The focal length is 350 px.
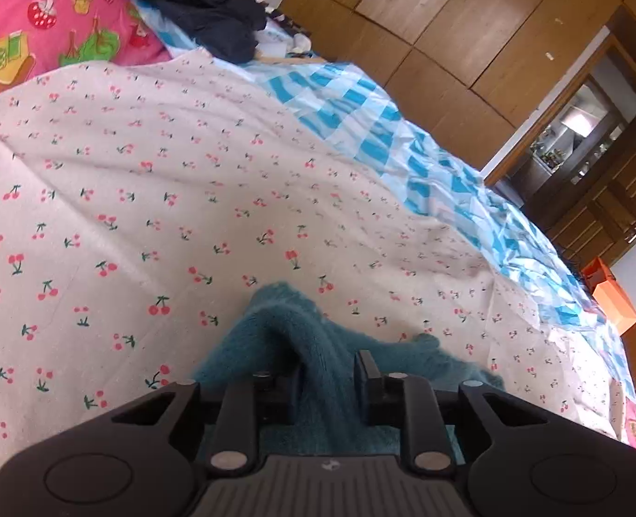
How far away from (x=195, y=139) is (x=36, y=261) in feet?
0.697

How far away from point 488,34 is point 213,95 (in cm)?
192.9

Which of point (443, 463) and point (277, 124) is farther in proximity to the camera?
point (277, 124)

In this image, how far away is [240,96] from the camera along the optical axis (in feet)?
1.518

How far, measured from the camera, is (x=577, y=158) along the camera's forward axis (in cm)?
312.4

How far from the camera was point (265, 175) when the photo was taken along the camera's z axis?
0.370 metres

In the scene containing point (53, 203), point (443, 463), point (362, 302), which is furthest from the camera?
point (362, 302)

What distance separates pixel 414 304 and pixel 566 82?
2.601 metres

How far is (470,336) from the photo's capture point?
1.156ft

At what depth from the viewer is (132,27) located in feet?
1.241

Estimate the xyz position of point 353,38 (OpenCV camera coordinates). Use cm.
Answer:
(20.0, -131.5, 176.6)

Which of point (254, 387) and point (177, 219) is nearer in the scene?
point (254, 387)

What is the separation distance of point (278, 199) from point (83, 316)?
22.0 centimetres

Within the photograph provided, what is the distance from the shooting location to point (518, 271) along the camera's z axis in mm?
646

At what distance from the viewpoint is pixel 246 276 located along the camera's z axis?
253 mm

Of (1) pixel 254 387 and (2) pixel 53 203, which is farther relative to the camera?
(2) pixel 53 203

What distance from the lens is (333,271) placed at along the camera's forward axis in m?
0.308

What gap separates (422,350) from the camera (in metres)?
0.279

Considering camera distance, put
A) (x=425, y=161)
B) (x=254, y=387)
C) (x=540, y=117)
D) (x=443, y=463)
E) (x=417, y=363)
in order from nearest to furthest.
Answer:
1. (x=443, y=463)
2. (x=254, y=387)
3. (x=417, y=363)
4. (x=425, y=161)
5. (x=540, y=117)

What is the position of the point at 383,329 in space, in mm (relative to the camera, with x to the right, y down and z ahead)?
(56, 62, 293)

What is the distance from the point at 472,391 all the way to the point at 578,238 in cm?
299.1

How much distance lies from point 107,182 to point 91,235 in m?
0.054

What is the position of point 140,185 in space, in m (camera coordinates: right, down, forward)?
(-0.140, -0.059, 0.245)
